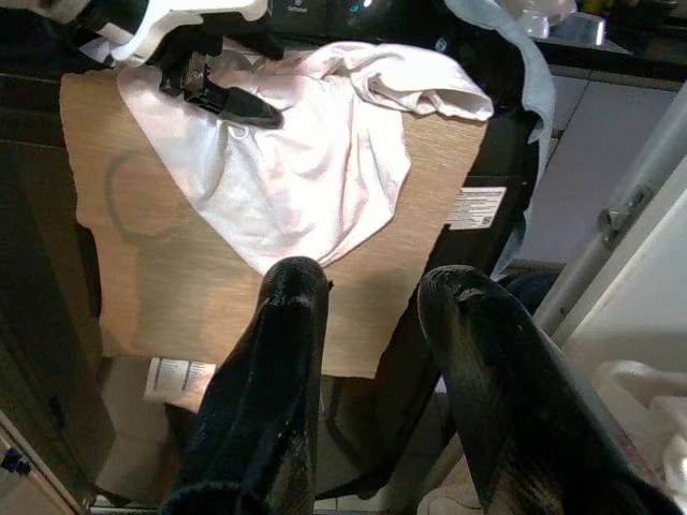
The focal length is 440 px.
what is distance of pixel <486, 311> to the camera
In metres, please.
0.072

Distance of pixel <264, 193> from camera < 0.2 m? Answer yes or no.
No

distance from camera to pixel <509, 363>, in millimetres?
63

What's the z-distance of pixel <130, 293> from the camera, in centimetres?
41.6

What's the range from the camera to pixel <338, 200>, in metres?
0.334

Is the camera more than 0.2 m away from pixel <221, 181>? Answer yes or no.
Yes

